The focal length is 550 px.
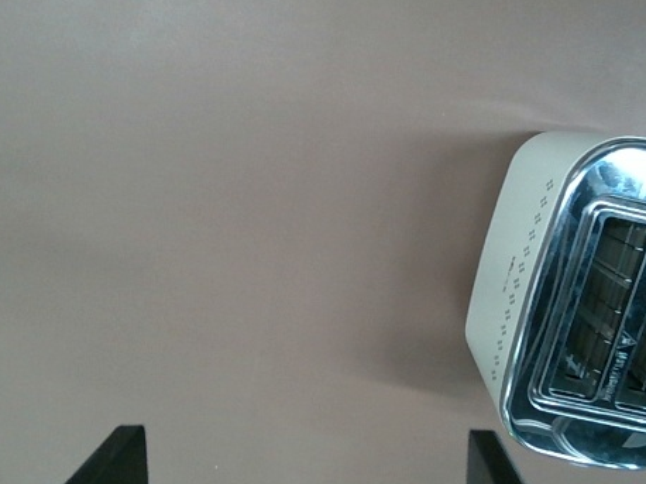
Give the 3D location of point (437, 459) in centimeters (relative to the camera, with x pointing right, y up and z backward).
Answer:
(13.2, -24.9, -61.8)

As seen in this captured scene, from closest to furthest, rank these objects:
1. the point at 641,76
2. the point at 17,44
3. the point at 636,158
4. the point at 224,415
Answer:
the point at 636,158 < the point at 641,76 < the point at 17,44 < the point at 224,415

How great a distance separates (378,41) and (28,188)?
39.0 centimetres

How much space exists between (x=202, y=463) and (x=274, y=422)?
0.336ft

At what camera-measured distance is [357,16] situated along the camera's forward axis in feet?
1.696

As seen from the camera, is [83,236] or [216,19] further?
[83,236]

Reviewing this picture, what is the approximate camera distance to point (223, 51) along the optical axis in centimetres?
53.4

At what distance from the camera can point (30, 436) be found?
2.132 ft

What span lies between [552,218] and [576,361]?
127mm

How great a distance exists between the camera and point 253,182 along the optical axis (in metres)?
0.561

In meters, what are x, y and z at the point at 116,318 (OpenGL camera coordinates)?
(-0.226, -0.083, -0.607)

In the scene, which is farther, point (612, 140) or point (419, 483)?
point (419, 483)

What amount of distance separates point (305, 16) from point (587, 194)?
31.1 cm

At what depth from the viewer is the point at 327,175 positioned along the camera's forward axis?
21.81 inches

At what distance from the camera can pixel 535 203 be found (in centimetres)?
41.5

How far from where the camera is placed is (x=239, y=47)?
53.2 cm

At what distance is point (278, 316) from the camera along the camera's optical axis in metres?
0.593

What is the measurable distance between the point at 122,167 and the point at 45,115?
0.297 feet

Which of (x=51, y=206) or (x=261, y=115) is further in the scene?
(x=51, y=206)

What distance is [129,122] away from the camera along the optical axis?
557 mm

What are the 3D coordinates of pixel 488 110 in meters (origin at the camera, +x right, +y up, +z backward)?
(0.163, 0.129, -0.527)

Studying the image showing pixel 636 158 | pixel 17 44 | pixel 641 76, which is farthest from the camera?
pixel 17 44

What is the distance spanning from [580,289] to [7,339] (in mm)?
593
